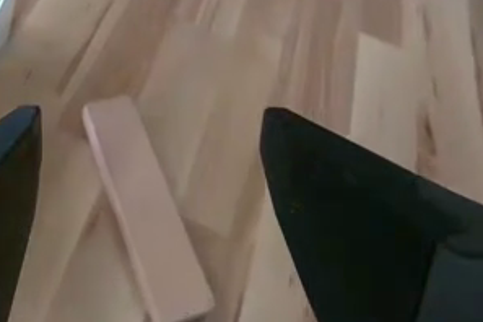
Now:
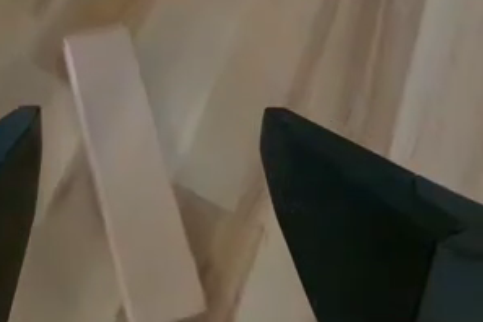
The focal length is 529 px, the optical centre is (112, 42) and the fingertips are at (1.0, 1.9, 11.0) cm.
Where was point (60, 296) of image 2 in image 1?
[95, 308]
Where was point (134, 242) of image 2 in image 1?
[152, 257]
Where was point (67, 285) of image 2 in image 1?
[100, 298]
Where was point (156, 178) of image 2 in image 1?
[165, 207]
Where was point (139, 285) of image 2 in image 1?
[159, 287]
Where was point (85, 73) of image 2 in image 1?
[102, 131]
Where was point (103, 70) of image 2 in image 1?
[116, 127]
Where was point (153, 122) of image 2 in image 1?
[159, 167]
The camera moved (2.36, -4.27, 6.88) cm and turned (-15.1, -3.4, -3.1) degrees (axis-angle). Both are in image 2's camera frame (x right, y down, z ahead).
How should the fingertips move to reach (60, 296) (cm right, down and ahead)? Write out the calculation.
In image 1: (95, 308)
Lens distortion: small
Without the rotation = (95, 308) rotated by (15.1, 3.4, 3.1) degrees = (117, 150)
Parallax in y = 150 - 296 = -146 px
Pixels from centre = 150 - 42 = 108 px
Depth = (focal length × move down - pixels from centre × move ahead) / parallax = (529 × (-4.27) - 108 × 6.88) / (-146) = (-2258.83 - 743.04) / (-146) = -3001.87 / (-146) = 20.6 cm
Right of the camera = (x - centre x) × depth / focal length = (60 - 112) × 20.6 / 529 = -2.0 cm
Down from the camera = (y - centre y) × depth / focal length = (296 - 42) × 20.6 / 529 = 9.9 cm
From the fingertips = (right, down, depth) - fingertips = (-2.0, 9.9, 20.6) - (1.0, 1.9, 11.0) = (-3.0, 8.0, 9.6) cm
If I closed now, would that point be between the fingertips? no
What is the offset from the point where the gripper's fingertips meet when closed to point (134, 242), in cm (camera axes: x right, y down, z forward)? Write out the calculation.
In image 1: (152, 257)
Lens distortion: small
Without the rotation = (152, 257) rotated by (15.1, 3.4, 3.1) degrees = (173, 110)
Parallax in y = 110 - 242 = -132 px
Pixels from centre = 110 - 42 = 68 px
Depth = (focal length × move down - pixels from centre × move ahead) / parallax = (529 × (-4.27) - 68 × 6.88) / (-132) = (-2258.83 - 467.84) / (-132) = -2726.67 / (-132) = 20.7 cm
Right of the camera = (x - centre x) × depth / focal length = (134 - 112) × 20.7 / 529 = 0.9 cm
Down from the camera = (y - centre y) × depth / focal length = (242 - 42) × 20.7 / 529 = 7.8 cm
From the fingertips = (right, down, depth) - fingertips = (0.9, 7.8, 20.7) - (1.0, 1.9, 11.0) = (-0.1, 5.9, 9.7) cm
If I closed now, would that point be between the fingertips? no
